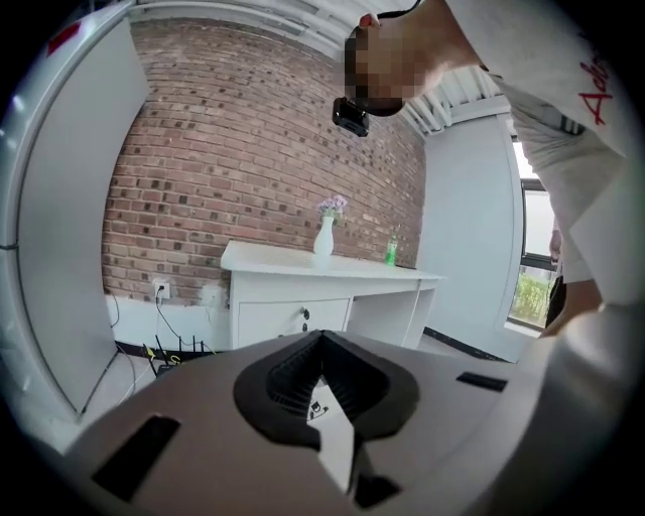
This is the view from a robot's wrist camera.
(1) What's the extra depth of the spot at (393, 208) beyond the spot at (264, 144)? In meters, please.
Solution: about 0.625m
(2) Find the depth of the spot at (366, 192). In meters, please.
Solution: about 1.148m
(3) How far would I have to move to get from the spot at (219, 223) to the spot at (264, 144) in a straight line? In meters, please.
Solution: about 0.515m
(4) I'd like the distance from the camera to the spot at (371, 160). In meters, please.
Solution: about 1.126m
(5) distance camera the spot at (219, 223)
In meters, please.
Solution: about 0.693m
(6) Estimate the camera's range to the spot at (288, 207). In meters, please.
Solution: about 0.865m
